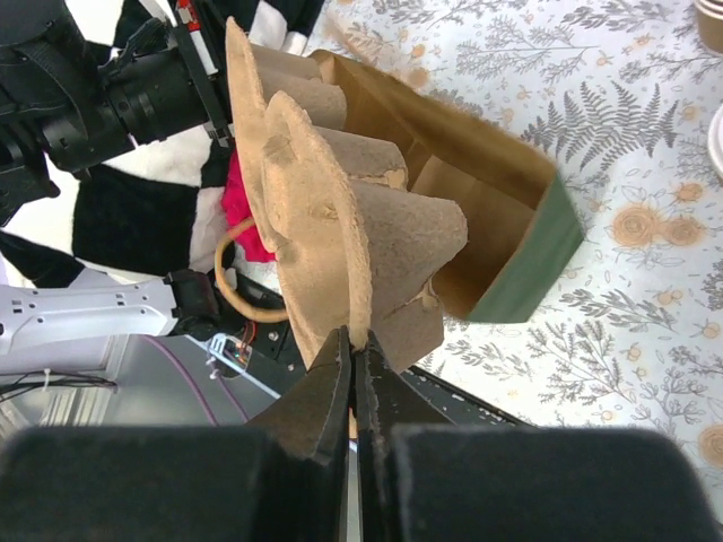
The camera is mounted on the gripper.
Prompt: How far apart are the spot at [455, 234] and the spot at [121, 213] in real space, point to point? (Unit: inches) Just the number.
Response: 24.5

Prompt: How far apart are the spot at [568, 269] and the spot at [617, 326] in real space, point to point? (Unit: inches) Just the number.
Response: 3.0

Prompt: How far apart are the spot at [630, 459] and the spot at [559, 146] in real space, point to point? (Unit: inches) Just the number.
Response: 22.7

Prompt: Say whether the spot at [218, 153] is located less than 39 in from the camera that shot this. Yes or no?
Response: yes

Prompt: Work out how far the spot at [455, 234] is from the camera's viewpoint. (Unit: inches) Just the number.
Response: 6.3

